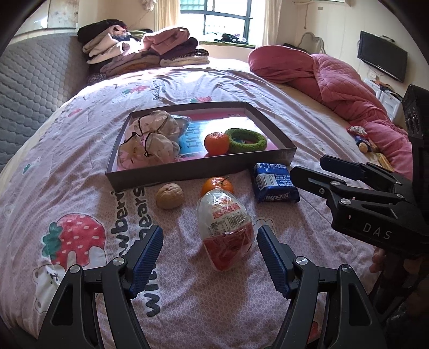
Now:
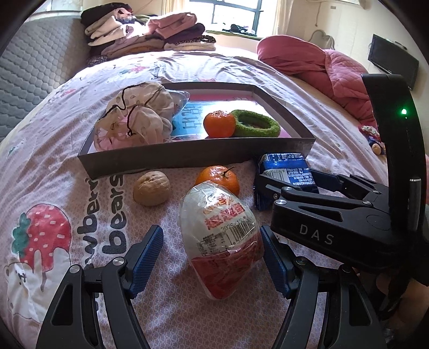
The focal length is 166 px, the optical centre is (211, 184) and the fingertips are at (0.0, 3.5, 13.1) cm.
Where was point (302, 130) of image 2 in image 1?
[286, 141]
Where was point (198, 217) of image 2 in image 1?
[208, 211]
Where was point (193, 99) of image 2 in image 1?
[193, 119]
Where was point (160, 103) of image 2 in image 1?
[168, 128]
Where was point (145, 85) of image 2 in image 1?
[156, 114]
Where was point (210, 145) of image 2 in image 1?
[211, 161]
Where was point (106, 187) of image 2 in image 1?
[131, 197]
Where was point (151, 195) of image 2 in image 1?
[170, 200]
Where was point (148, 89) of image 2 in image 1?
[158, 117]
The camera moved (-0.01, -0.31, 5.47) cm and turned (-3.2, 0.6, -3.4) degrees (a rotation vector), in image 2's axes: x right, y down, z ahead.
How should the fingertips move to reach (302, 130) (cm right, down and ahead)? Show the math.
In image 1: (286, 141)
Lens distortion: too large to triangulate
Depth ≈ 21.7 cm
Right of the camera ≈ 13.9 cm
Down from the camera ≈ -8.2 cm
From the fingertips = (right, down, depth) − fingertips = (13.9, -8.2, 21.7) − (0.0, 3.5, 13.1) = (13.9, -11.7, 8.6) cm
Between the fingers? no
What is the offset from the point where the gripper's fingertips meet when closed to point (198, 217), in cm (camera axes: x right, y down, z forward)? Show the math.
In image 1: (208, 211)
Lens distortion: small
Corrected for the turn = (208, 211) rotated by (3.2, -0.6, 3.4) degrees = (205, 201)
Disparity in y = 201 − 217 = -16 px
Pixels from centre = 201 − 184 = 17 px
Depth = (focal length × move down − pixels from centre × move ahead) / disparity = (166 × (-0.31) − 17 × 5.47) / (-16) = (-51.46 − 92.99) / (-16) = -144.45 / (-16) = 9.0 cm
Right of the camera = (x − centre x) × depth / focal length = (198 − 211) × 9.0 / 166 = -0.7 cm
Down from the camera = (y − centre y) × depth / focal length = (217 − 184) × 9.0 / 166 = 1.8 cm
From the fingertips = (right, down, depth) − fingertips = (-0.7, 1.8, 9.0) − (0.0, 3.5, 13.1) = (-0.7, -1.7, -4.1) cm
Between the fingers? no
